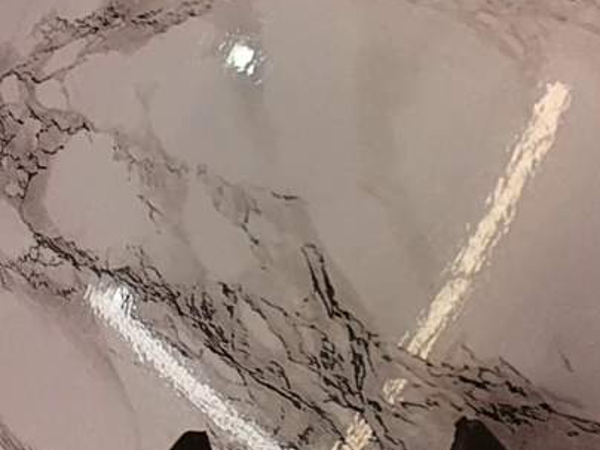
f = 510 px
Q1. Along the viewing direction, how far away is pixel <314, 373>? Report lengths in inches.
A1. ~5.4 in

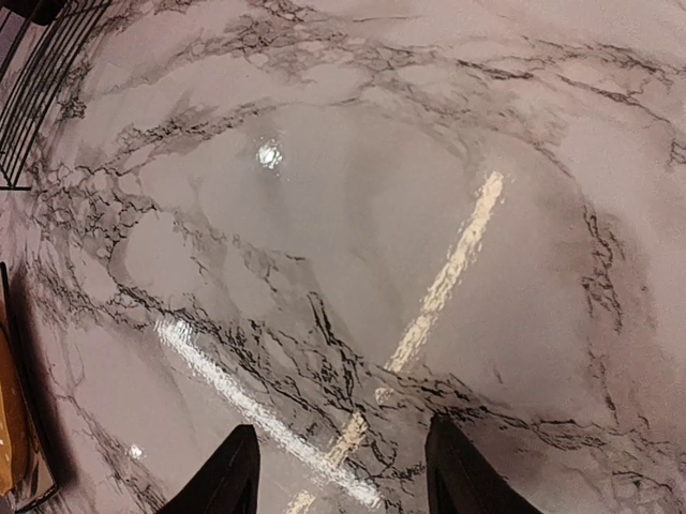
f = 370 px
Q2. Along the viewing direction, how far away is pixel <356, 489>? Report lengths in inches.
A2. ~4.8 in

